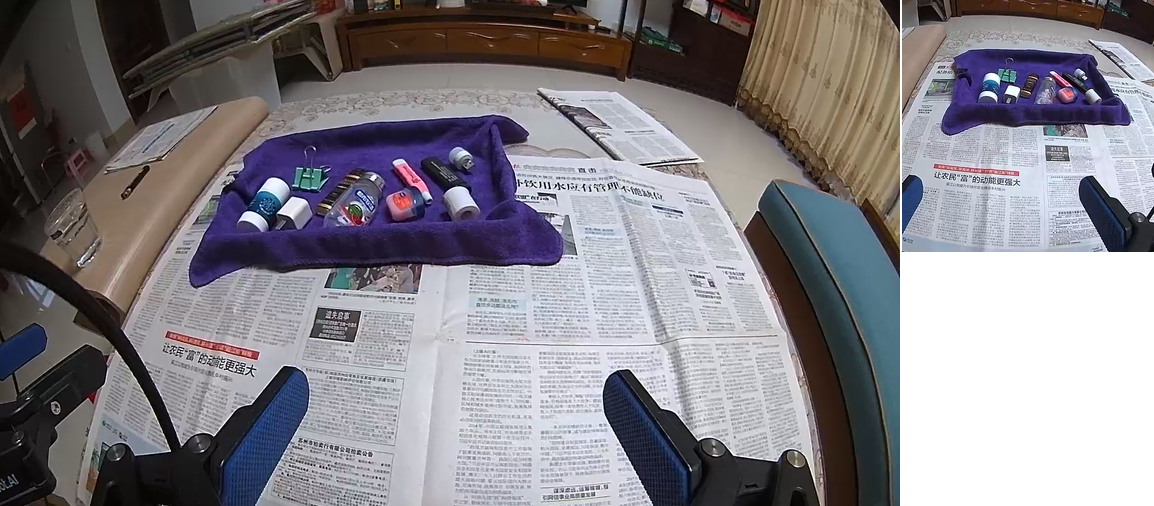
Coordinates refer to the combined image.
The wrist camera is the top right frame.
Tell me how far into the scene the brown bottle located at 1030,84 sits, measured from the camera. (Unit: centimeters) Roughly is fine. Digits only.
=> 40
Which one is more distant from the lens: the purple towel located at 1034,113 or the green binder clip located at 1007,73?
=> green binder clip
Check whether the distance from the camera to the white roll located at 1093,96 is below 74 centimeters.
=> Yes.
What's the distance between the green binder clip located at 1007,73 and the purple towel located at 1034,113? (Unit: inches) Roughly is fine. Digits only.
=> 5
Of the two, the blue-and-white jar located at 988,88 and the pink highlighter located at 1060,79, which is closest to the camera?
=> blue-and-white jar
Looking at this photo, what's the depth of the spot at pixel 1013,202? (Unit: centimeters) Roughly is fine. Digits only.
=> 25
